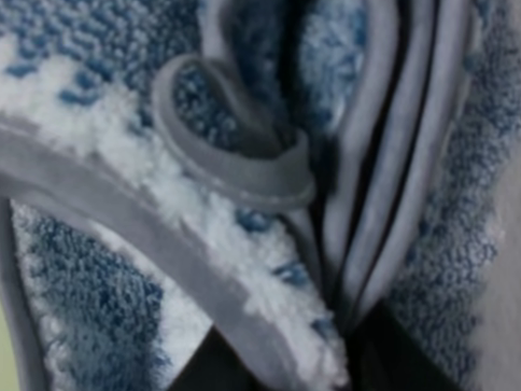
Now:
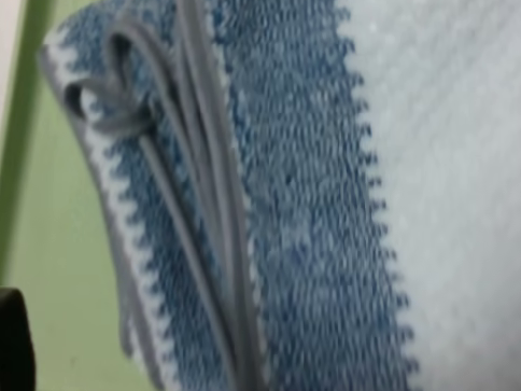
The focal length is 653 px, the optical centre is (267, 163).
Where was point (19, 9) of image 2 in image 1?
out of view
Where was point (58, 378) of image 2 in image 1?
out of view
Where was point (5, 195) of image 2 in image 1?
out of view
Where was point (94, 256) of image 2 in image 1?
out of view
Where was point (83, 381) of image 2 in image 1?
out of view
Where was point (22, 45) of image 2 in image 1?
out of view
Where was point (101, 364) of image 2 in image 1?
out of view
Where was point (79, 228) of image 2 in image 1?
out of view
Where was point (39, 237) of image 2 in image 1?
out of view
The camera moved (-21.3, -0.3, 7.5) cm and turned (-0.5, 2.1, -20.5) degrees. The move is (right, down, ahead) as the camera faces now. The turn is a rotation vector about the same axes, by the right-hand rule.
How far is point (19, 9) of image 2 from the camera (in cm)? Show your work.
Same point in image 1: out of view, so can't triangulate
Depth ≈ 27.2 cm
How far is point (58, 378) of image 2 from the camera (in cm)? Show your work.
Same point in image 1: out of view, so can't triangulate
Depth ≈ 28.1 cm
